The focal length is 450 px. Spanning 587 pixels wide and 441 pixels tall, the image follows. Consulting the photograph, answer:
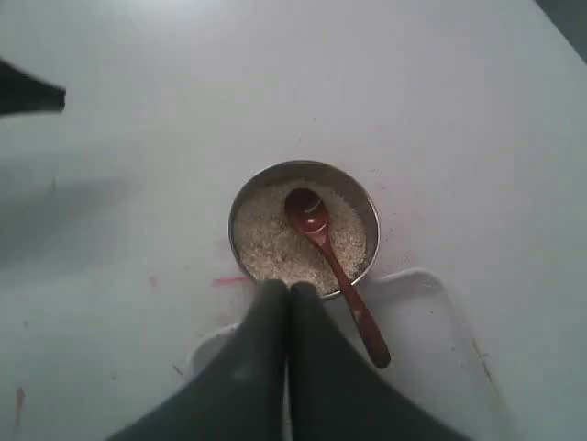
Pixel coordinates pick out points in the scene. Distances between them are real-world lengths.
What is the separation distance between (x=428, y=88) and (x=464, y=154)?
103 millimetres

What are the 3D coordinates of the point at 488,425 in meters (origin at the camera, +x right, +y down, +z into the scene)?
(0.173, 0.199, 0.402)

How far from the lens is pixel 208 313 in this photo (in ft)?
1.43

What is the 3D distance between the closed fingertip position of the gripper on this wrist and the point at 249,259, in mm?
295

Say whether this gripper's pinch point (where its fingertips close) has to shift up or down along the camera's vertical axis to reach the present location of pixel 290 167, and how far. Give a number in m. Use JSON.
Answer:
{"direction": "up", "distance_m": 0.063}

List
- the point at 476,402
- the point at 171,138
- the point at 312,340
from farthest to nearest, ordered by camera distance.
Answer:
the point at 171,138 > the point at 476,402 > the point at 312,340

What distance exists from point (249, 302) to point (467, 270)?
0.23 m

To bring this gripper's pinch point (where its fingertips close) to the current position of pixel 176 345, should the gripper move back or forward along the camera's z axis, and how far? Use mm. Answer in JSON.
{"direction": "forward", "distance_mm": 302}

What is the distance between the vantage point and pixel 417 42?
0.61 metres

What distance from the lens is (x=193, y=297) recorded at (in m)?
0.44

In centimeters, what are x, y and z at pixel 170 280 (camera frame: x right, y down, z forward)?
(-12.1, 8.0, 45.0)

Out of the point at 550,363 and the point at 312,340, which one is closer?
the point at 312,340

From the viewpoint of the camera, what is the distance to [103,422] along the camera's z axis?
0.39 meters

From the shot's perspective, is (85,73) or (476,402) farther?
(85,73)

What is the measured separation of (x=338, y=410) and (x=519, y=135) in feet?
1.85

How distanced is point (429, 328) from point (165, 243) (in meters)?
0.28

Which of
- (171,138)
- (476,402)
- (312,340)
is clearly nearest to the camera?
(312,340)

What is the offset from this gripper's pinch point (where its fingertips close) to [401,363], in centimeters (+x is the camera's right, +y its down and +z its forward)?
(10.2, 12.0, 30.2)

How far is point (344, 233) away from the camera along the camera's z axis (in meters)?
0.43

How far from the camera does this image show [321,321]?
0.294 feet

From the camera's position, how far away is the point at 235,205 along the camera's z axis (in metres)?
0.41

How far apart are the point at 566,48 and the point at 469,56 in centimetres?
13.9

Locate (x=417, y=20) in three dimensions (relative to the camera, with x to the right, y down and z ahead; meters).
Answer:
(0.174, -0.249, 0.634)

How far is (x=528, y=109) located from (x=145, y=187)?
0.47 meters

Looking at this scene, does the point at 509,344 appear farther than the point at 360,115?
No

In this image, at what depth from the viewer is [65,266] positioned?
456mm

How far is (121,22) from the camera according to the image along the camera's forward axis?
24.15 inches
